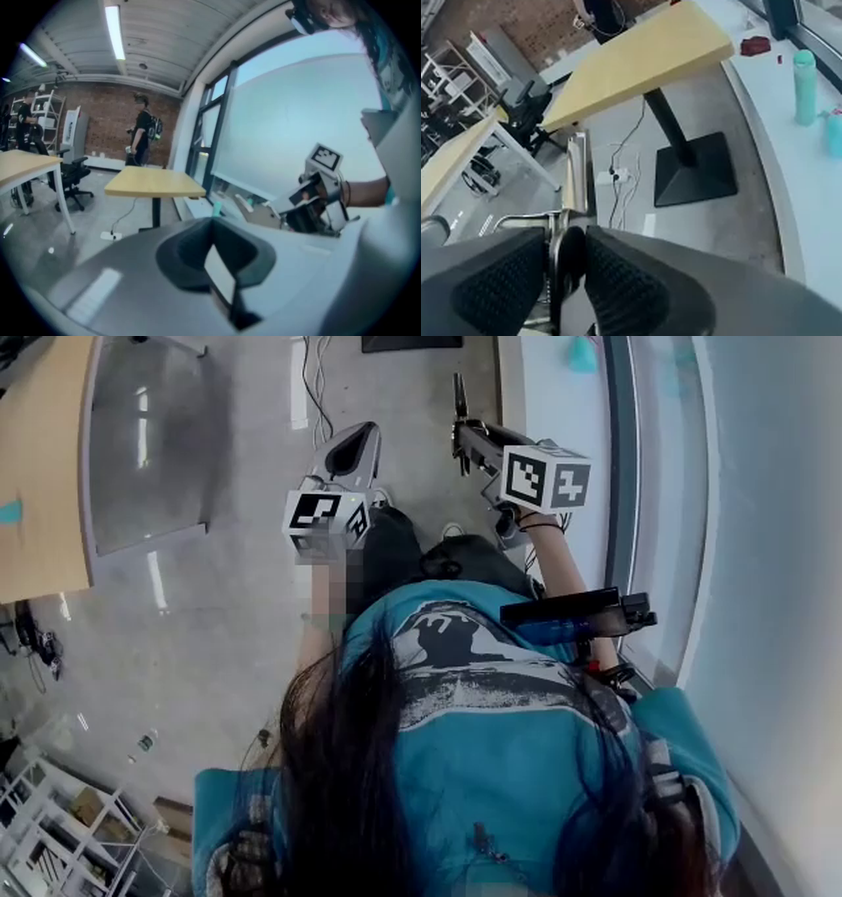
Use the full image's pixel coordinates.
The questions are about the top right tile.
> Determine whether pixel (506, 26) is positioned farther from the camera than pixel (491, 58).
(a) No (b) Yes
(b)
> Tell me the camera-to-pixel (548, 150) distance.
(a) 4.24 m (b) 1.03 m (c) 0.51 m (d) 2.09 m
(d)
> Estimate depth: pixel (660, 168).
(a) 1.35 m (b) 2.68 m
(a)
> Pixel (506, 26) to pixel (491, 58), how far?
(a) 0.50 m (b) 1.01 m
(b)
